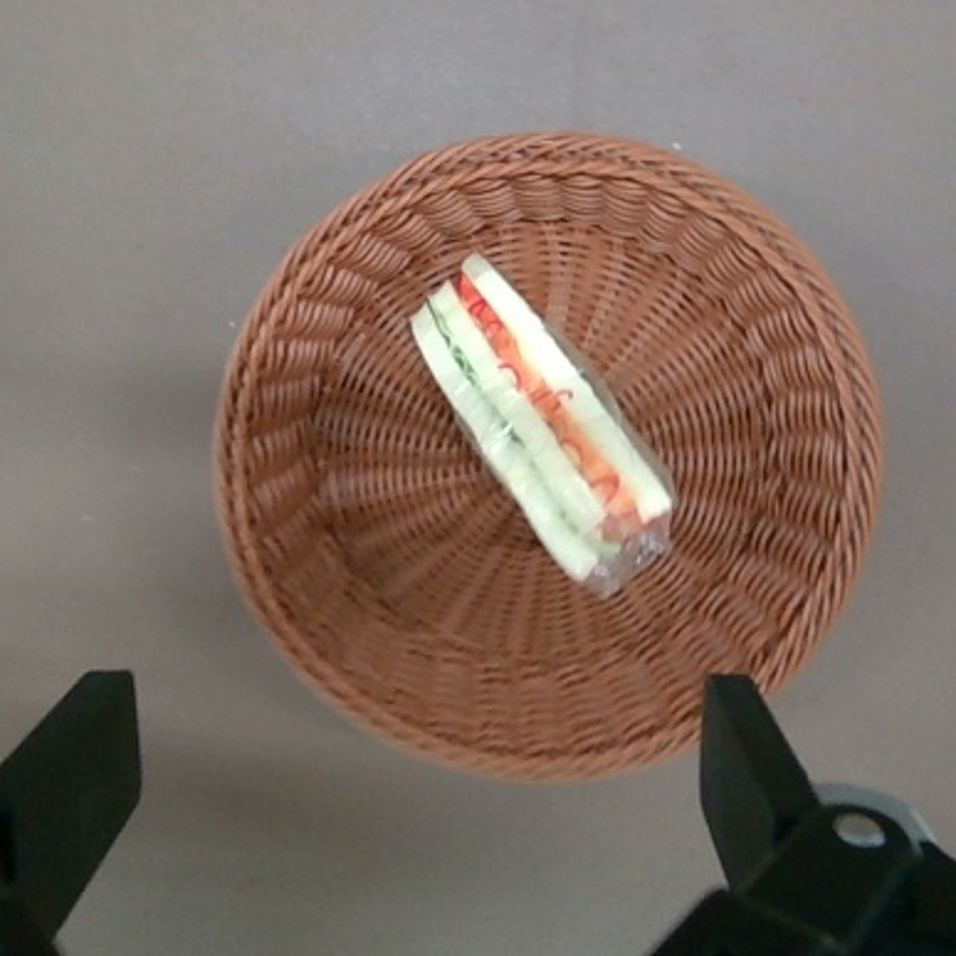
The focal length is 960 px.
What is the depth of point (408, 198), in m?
0.397
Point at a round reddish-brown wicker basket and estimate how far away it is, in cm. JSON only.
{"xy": [396, 571], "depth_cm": 47.2}
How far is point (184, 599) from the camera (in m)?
0.489
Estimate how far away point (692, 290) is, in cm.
45.0
